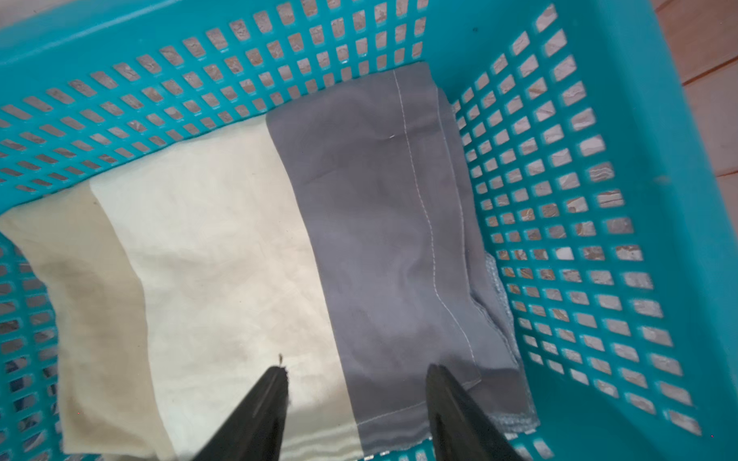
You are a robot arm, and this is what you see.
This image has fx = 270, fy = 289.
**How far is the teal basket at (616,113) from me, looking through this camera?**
The estimated depth of the teal basket at (616,113) from the camera is 9.8 cm.

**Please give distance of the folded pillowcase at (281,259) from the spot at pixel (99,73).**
The estimated distance from the spot at pixel (99,73) to the folded pillowcase at (281,259) is 11.3 cm.

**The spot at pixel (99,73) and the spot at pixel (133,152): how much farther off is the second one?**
The camera's distance to the spot at pixel (133,152) is greater than its distance to the spot at pixel (99,73) by 4.5 cm.

